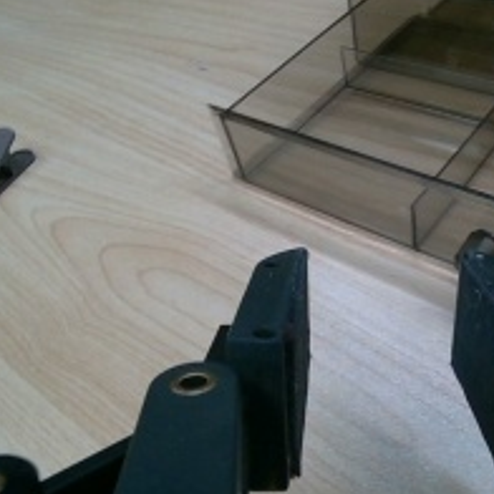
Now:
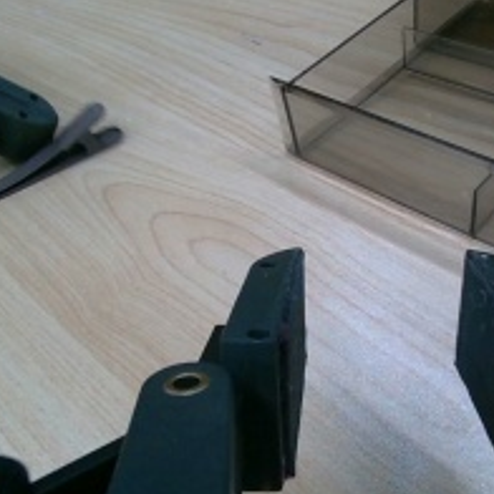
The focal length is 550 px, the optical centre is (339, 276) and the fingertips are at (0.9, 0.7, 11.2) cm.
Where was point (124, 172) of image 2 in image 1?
[72, 207]
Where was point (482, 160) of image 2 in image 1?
[418, 176]
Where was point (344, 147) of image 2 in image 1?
[289, 168]
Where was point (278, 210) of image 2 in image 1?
[226, 235]
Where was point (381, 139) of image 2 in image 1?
[325, 160]
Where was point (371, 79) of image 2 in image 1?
[315, 99]
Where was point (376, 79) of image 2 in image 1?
[320, 99]
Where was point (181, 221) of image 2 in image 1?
[130, 253]
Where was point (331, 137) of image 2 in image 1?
[276, 159]
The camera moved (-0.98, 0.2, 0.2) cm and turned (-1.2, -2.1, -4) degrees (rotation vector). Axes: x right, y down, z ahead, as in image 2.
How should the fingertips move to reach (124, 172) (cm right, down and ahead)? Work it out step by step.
Match in image 1: (72, 207)
Lens distortion: small
With the camera's turn undone = (72, 207) rotated by (1.2, 2.1, 4) degrees = (101, 179)
Disparity in x = 101 − 124 = -23 px
Pixels from centre = 101 − 339 = -238 px
Depth = (focal length × move right − pixels from centre × move ahead) / disparity = (550 × (-0.98) − (-238) × 0.2) / (-23) = (-539 − (-47.6)) / (-23) = -491.4 / (-23) = 21.4 cm
Right of the camera = (x − centre x) × depth / focal length = (124 − 339) × 21.4 / 550 = -8.4 cm
Down from the camera = (y − centre y) × depth / focal length = (172 − 276) × 21.4 / 550 = -4.0 cm
Offset = (right, down, depth) − fingertips = (-8.4, -4.0, 21.4) − (0.9, 0.7, 11.2) = (-9.3, -4.7, 10.2) cm
Is that point where the fingertips would close? no
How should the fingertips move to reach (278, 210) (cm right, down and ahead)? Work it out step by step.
Match in image 1: (226, 235)
Lens distortion: small
With the camera's turn undone = (226, 235) rotated by (1.2, 2.1, 4) degrees = (250, 217)
Disparity in x = 250 − 278 = -28 px
Pixels from centre = 250 − 339 = -89 px
Depth = (focal length × move right − pixels from centre × move ahead) / disparity = (550 × (-0.98) − (-89) × 0.2) / (-28) = (-539 − (-17.8)) / (-28) = -521.2 / (-28) = 18.6 cm
Right of the camera = (x − centre x) × depth / focal length = (278 − 339) × 18.6 / 550 = -2.1 cm
Down from the camera = (y − centre y) × depth / focal length = (210 − 276) × 18.6 / 550 = -2.2 cm
Offset = (right, down, depth) − fingertips = (-2.1, -2.2, 18.6) − (0.9, 0.7, 11.2) = (-3.0, -2.9, 7.4) cm
Is that point where the fingertips would close? no
